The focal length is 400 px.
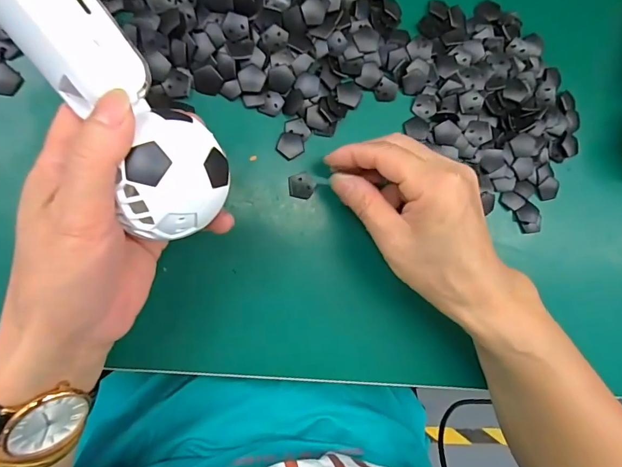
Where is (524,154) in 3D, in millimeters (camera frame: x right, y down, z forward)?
(164, -61, 305)

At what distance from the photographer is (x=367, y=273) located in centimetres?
29.5

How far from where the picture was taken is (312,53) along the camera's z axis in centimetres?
27.4

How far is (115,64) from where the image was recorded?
16.4 centimetres

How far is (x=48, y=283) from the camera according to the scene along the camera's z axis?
159mm

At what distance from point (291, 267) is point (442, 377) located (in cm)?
13.2

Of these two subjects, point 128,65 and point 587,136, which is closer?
point 128,65

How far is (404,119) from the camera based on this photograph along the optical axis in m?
0.296

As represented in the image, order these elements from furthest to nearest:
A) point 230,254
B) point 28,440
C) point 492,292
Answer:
point 230,254 > point 492,292 > point 28,440

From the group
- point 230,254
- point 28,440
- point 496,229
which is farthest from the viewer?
point 496,229

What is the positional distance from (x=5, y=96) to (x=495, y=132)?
336 mm

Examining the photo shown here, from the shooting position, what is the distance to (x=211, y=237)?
26.8cm

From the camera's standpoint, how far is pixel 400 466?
314 millimetres

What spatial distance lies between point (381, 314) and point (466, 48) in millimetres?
212

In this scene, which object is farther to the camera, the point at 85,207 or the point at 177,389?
the point at 177,389

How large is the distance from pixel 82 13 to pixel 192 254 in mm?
150

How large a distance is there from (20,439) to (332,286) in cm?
19.0

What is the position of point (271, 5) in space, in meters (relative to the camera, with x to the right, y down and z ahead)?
(-0.027, -0.155, 0.260)

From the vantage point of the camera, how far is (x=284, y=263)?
11.19 inches

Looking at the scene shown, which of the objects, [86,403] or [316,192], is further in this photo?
[316,192]

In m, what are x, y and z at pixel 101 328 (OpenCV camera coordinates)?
(-0.097, 0.044, 0.186)

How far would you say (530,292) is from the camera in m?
0.247

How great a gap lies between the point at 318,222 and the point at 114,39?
0.555 ft
